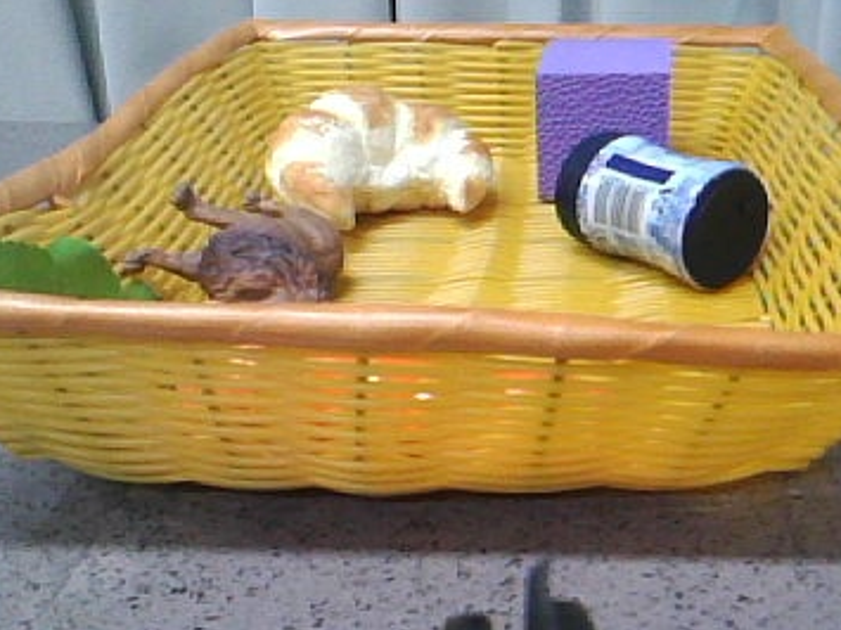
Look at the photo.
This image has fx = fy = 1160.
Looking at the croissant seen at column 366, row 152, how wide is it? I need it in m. 0.053 metres wide.
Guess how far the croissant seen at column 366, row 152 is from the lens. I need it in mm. Roughly 504 millimetres.
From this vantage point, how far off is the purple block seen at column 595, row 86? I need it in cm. Maybe 51.2 centimetres.
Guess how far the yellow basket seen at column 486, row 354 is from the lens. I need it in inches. 10.1 inches, roughly.
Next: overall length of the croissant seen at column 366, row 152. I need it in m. Roughly 0.093 metres at its longest.
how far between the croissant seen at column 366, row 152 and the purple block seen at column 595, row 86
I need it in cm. About 10.5 centimetres apart.
